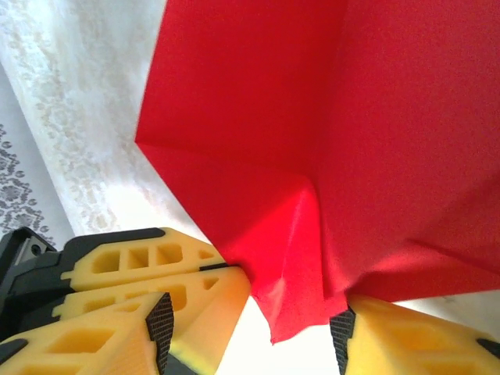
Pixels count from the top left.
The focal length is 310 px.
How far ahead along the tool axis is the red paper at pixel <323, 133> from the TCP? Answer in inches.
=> 0.8
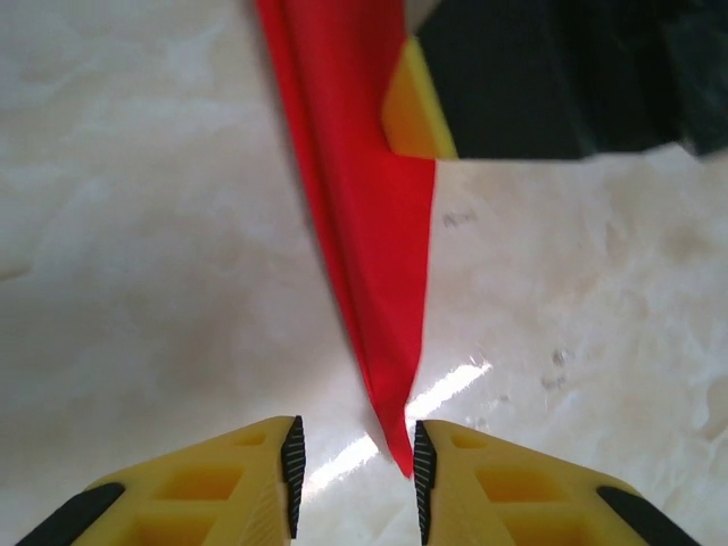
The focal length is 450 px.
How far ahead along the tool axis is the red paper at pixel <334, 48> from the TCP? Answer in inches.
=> 3.8
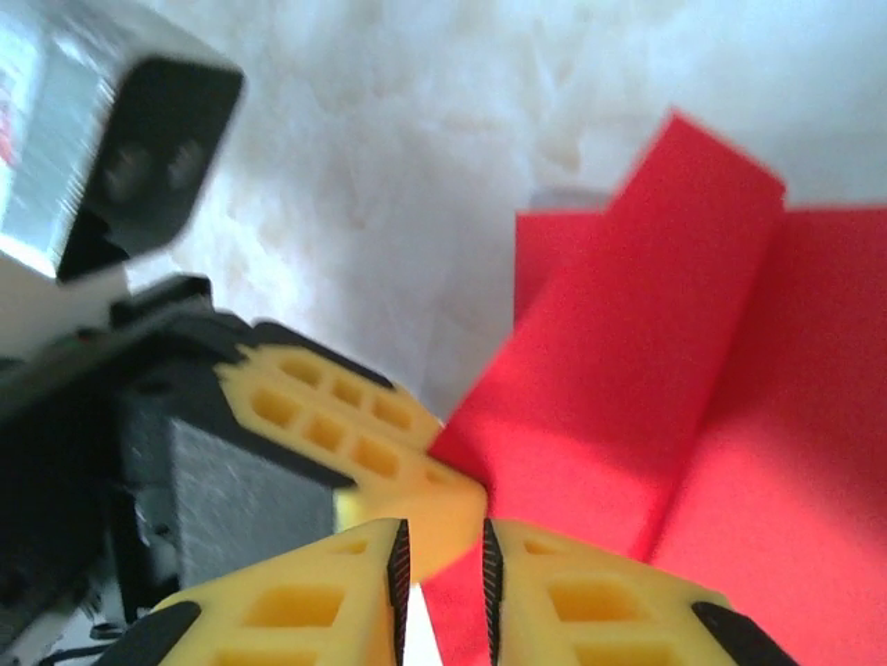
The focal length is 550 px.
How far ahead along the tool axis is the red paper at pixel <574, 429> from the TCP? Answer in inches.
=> 1.0
